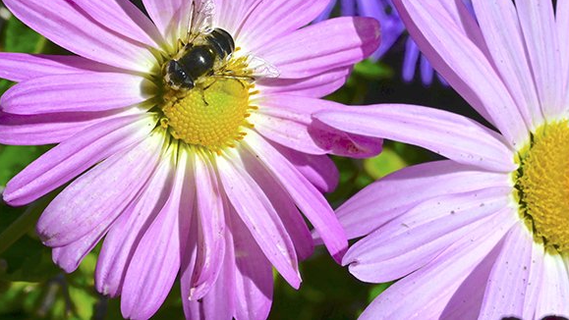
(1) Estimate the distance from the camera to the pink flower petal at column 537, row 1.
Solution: 19.7 cm
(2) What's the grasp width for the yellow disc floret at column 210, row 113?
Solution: 1.3 cm
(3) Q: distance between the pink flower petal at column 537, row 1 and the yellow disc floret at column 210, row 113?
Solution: 5.0 cm
